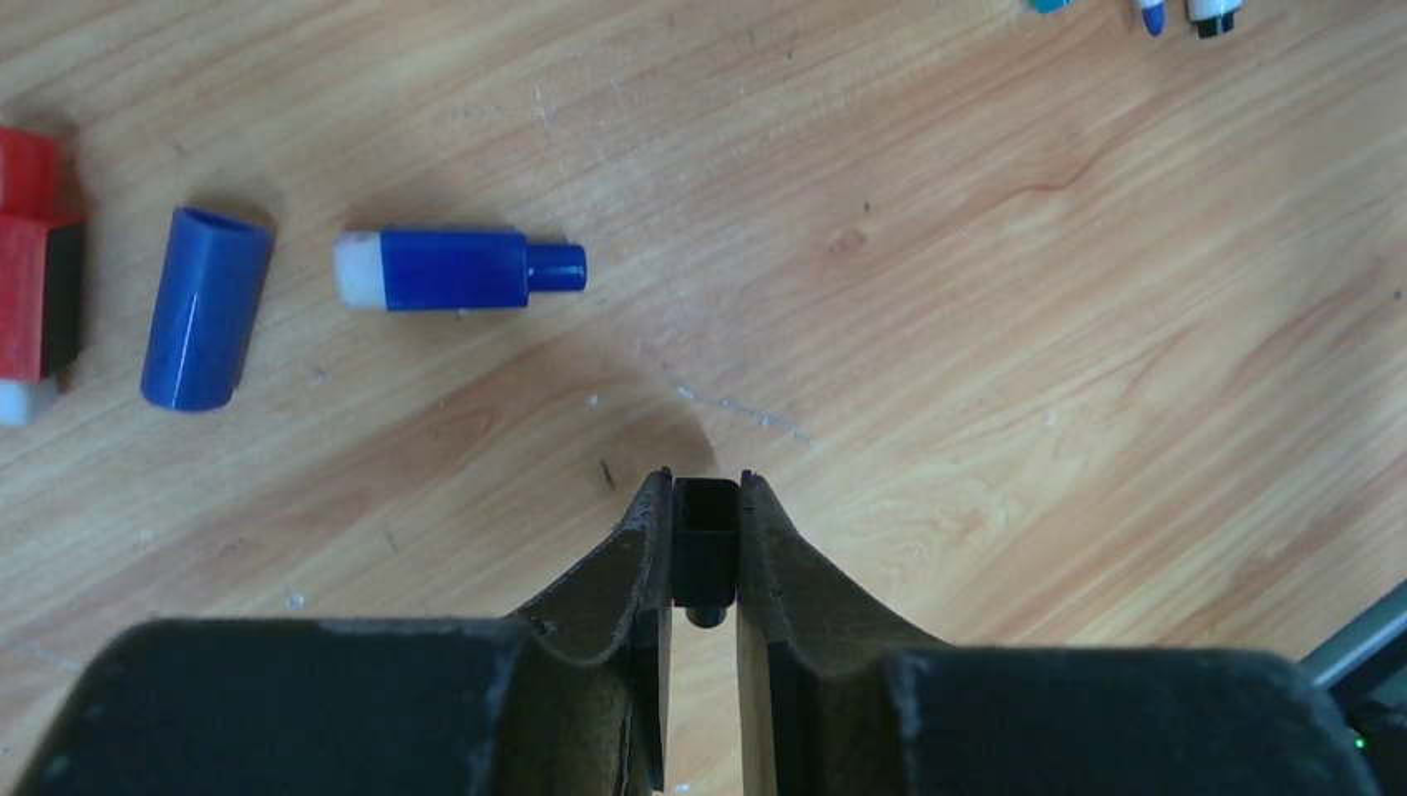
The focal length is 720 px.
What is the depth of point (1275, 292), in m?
0.213
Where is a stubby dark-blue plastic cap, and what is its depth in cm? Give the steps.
Location: (218, 247)
Opposite edges: (178, 409), (226, 218)
Apparent size = sqrt((226 - 178)^2 + (409 - 218)^2) = 197 px
Actual size: about 3.1 cm
Distance = focal length * actual size / apparent size = 720 * 3.1 / 197 = 11.3 cm
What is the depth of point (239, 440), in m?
0.124
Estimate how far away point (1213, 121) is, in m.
0.182
